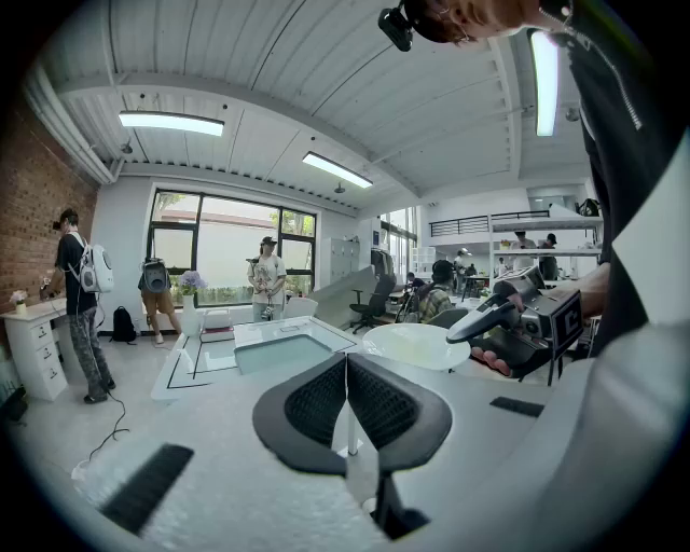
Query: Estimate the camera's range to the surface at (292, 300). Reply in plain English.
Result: Seen from the camera, the surface at (292, 300) lies at a depth of 1586 millimetres.
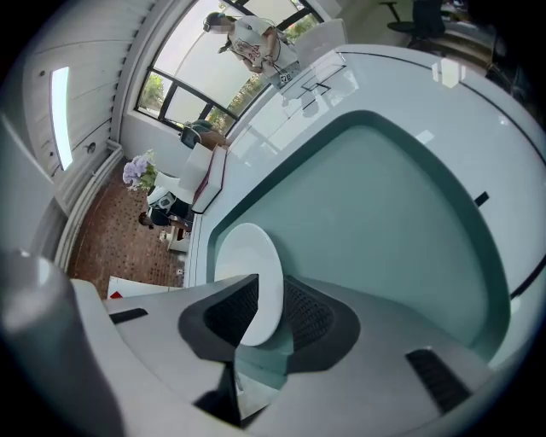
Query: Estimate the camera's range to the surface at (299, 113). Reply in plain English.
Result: Seen from the camera, the surface at (299, 113) lies at a depth of 203 millimetres.
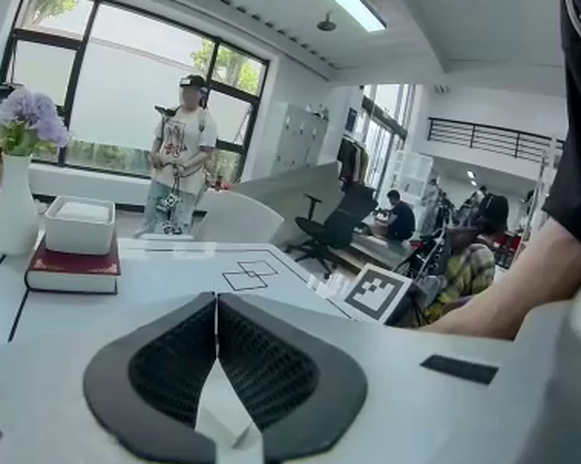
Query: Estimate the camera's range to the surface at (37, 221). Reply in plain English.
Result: Seen from the camera, the surface at (37, 221) lies at a depth of 279 millimetres.
